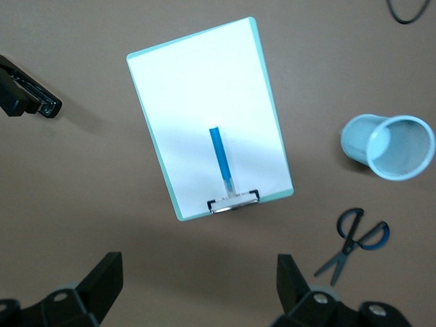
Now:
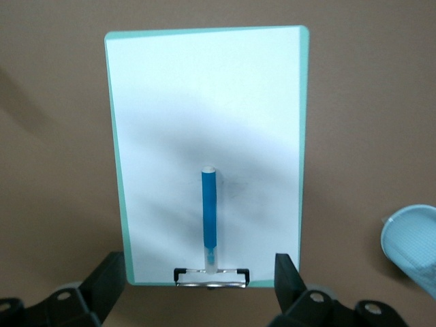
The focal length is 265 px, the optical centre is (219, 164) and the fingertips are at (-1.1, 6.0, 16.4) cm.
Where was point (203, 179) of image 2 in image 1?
[211, 133]
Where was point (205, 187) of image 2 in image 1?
[213, 139]
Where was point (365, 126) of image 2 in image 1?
[309, 71]
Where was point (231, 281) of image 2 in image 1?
[247, 200]
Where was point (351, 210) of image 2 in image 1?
[315, 130]
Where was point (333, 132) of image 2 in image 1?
[289, 80]
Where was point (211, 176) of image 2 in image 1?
[216, 130]
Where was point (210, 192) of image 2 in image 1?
[218, 141]
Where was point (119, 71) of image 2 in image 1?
[140, 77]
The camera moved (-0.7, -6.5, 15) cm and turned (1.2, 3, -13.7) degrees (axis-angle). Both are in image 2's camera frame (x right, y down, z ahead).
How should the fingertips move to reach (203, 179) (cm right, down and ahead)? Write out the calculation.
In image 1: (211, 133)
Lens distortion: small
Corrected for the turn = (211, 133) rotated by (-1.2, -3, 13.7) degrees = (204, 136)
Disparity in y = 136 - 179 = -43 px
Pixels from centre = 136 - 164 = -28 px
Depth = (focal length * move down - pixels from centre * move ahead) / disparity = (265 * (-6.5) - (-28) * 15) / (-43) = (-1722.5 - (-420)) / (-43) = -1302.5 / (-43) = 30.3 cm
Right of the camera = (x - centre x) * depth / focal length = (203 - 219) * 30.3 / 265 = -1.8 cm
Down from the camera = (y - centre y) * depth / focal length = (179 - 164) * 30.3 / 265 = 1.7 cm
From the fingertips = (right, down, depth) - fingertips = (-1.8, 1.7, 30.3) - (-1.1, 6.0, 16.4) = (-0.7, -4.3, 13.9) cm
Would closing now pinch that exact spot? no
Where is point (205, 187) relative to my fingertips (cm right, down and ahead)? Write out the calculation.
In image 1: (213, 139)
Lens distortion: small
Corrected for the turn = (213, 139) rotated by (-1.2, -3, 13.7) degrees = (205, 142)
Disparity in y = 142 - 187 = -45 px
Pixels from centre = 142 - 164 = -22 px
Depth = (focal length * move down - pixels from centre * move ahead) / disparity = (265 * (-6.5) - (-22) * 15) / (-45) = (-1722.5 - (-330)) / (-45) = -1392.5 / (-45) = 30.9 cm
Right of the camera = (x - centre x) * depth / focal length = (205 - 219) * 30.9 / 265 = -1.6 cm
Down from the camera = (y - centre y) * depth / focal length = (187 - 164) * 30.9 / 265 = 2.7 cm
From the fingertips = (right, down, depth) - fingertips = (-1.6, 2.7, 30.9) - (-1.1, 6.0, 16.4) = (-0.5, -3.3, 14.5) cm
Would closing now pinch that exact spot? no
